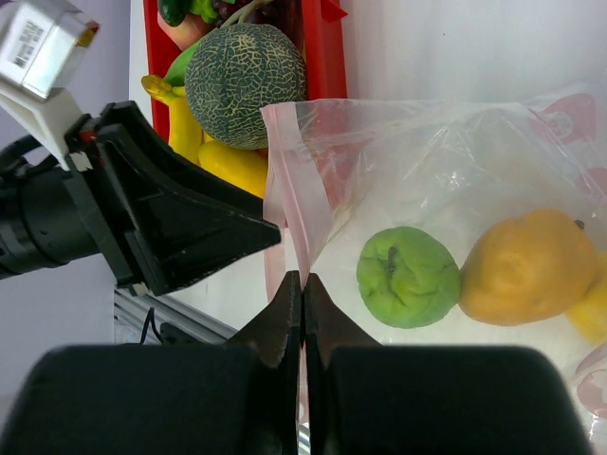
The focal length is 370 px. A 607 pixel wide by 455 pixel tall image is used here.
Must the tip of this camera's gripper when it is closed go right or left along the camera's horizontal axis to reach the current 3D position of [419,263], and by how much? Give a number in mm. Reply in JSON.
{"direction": "right", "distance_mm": 71}

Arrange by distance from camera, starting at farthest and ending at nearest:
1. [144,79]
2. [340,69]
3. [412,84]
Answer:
[144,79], [340,69], [412,84]

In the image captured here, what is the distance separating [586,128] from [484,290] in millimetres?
155

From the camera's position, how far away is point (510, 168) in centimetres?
30.4

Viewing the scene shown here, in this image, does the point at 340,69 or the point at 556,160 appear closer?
the point at 556,160

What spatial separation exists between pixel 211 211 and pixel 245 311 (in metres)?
0.338

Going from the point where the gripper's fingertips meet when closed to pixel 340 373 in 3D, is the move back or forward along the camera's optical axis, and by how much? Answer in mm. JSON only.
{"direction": "back", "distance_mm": 116}

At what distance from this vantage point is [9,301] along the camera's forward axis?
26.15 inches

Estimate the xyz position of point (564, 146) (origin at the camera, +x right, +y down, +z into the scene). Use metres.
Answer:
(0.197, -0.065, 0.281)

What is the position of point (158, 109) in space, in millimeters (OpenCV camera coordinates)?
(-204, -168, 508)

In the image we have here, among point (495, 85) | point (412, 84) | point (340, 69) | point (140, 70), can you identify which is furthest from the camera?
point (140, 70)

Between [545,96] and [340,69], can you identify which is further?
[340,69]

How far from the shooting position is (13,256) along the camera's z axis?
0.668 feet

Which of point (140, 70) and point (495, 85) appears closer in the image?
point (495, 85)

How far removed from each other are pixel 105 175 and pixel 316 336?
15.8 cm

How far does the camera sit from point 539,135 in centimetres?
29.1

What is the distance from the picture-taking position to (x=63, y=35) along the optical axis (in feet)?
0.547

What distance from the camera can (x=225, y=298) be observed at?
0.560 meters

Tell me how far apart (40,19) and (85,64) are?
0.638 m

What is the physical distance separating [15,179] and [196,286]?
16.50 inches

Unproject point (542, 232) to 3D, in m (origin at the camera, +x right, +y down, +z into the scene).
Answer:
(0.149, 0.001, 0.233)

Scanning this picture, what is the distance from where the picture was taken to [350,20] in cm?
39.2

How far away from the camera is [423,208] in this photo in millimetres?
342

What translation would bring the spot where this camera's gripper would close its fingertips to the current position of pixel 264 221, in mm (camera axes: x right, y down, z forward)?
(-27, -26, 95)

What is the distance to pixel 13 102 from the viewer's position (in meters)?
0.170

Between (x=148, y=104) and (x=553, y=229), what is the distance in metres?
0.663

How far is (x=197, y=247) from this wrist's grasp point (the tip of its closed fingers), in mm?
103
